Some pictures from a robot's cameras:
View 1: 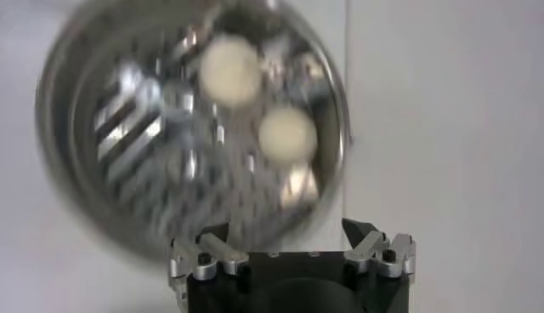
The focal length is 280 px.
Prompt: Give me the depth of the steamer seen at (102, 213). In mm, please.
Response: 271

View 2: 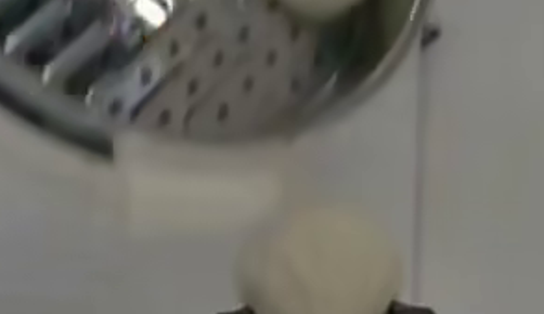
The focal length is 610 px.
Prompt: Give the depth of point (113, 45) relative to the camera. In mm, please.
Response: 343

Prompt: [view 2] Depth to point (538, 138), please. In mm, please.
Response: 671

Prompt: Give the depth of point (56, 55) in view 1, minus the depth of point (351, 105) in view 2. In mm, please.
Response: -114

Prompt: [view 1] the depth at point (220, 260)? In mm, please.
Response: 153

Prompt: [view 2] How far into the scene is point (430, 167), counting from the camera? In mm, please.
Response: 600

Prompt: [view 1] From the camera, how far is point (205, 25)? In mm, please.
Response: 344

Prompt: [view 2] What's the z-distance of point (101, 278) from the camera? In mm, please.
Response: 463

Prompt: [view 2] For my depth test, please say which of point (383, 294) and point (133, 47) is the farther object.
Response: point (133, 47)

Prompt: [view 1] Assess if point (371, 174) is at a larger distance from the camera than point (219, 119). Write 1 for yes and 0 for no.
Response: 1

